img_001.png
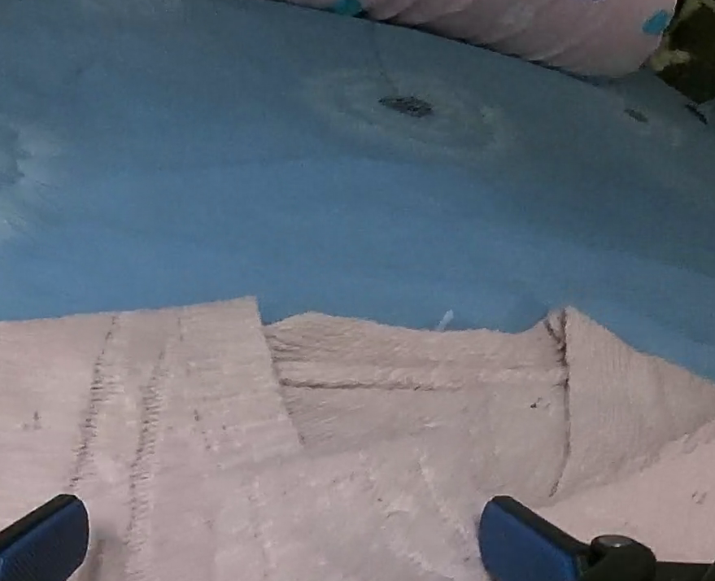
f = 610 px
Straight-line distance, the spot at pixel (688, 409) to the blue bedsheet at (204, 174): 0.28 m.
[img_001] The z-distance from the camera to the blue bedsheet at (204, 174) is 0.33 m.
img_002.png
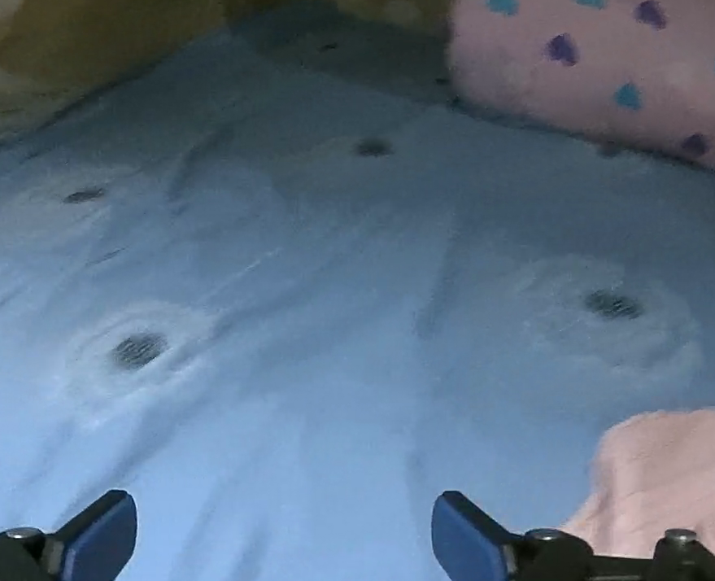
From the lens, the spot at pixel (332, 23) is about 1.39 m away.
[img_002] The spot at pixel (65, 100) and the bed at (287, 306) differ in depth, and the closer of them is the bed at (287, 306).
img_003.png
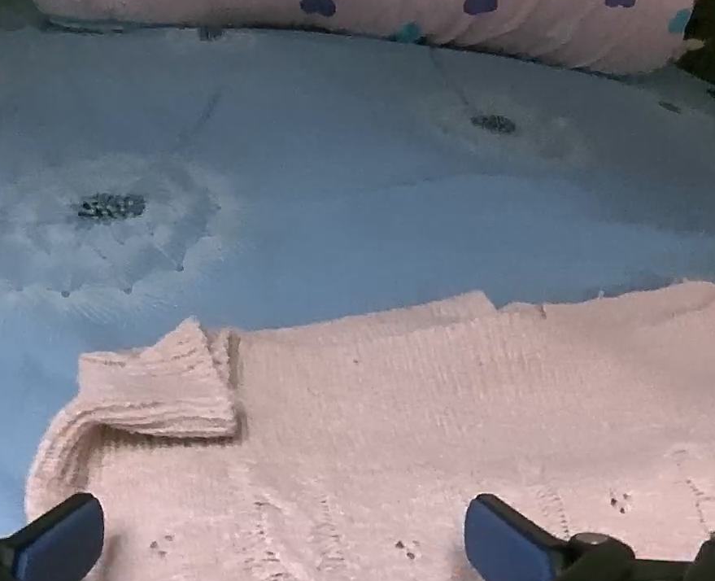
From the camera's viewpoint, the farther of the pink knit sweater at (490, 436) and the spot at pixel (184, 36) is the spot at pixel (184, 36).
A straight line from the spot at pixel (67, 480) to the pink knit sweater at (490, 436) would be 0.15 m long.
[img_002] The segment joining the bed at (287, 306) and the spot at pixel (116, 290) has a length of 0.15 m.
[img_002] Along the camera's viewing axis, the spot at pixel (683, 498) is 0.31 m out.
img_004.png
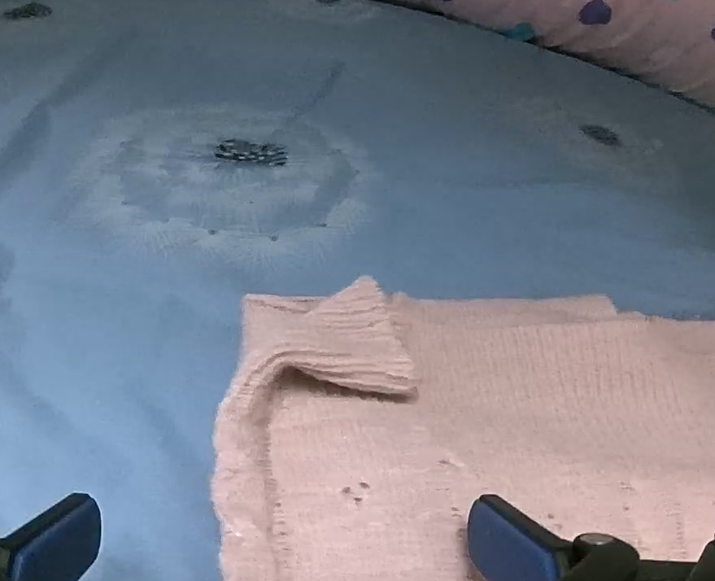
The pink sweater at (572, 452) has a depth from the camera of 0.22 m.
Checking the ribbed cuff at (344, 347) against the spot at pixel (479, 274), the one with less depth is the ribbed cuff at (344, 347).
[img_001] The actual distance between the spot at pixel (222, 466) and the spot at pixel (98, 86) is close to 0.33 m.
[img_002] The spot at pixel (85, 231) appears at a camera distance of 0.57 m.
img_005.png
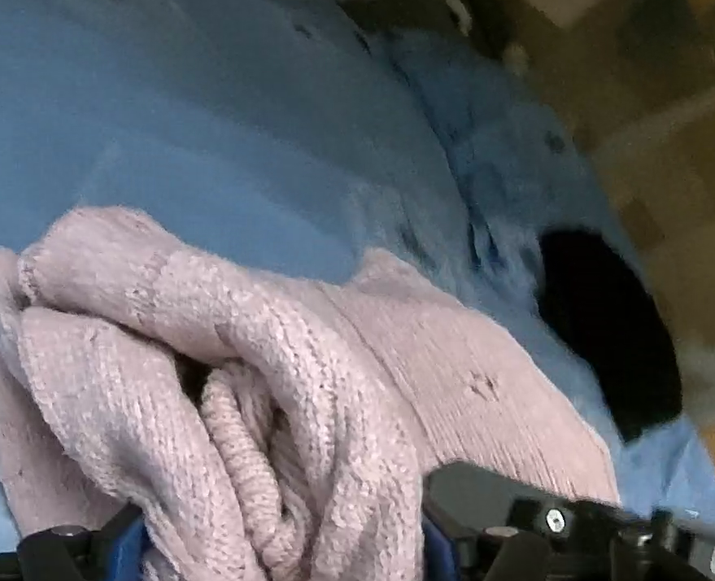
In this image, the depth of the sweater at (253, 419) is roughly 0.14 m.
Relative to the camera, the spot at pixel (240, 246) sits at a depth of 0.37 m.
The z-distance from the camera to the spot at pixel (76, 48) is 0.38 m.
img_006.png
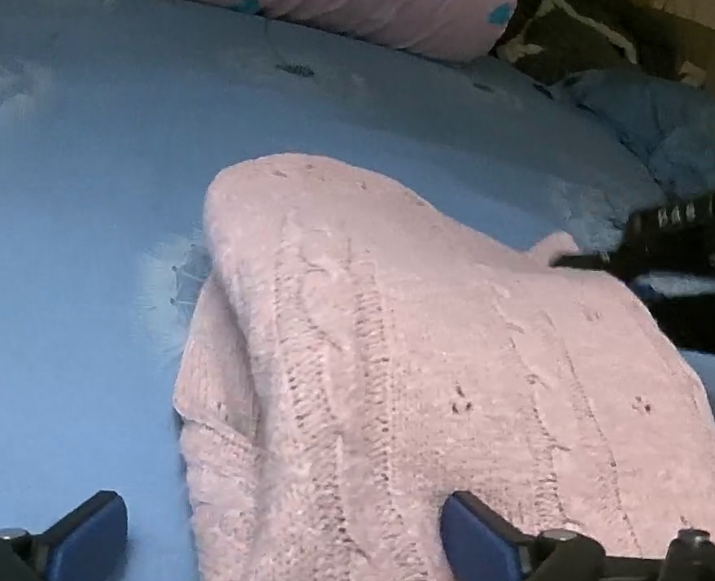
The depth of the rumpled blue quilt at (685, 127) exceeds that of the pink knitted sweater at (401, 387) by 0.71 m.
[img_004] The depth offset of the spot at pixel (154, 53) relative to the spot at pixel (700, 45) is -0.17 m.
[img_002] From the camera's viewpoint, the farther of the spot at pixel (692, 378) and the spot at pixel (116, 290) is the spot at pixel (116, 290).
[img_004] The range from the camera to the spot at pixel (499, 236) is 0.36 m.
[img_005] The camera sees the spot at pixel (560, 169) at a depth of 0.99 m.
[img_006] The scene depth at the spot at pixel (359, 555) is 0.13 m.
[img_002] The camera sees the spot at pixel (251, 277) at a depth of 0.51 m.
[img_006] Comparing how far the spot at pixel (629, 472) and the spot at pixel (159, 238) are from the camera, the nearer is the spot at pixel (629, 472).
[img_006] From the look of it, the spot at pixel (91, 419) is 0.19 m from the camera.
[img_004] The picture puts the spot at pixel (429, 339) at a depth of 0.26 m.
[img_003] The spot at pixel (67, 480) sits 0.16 m from the camera.
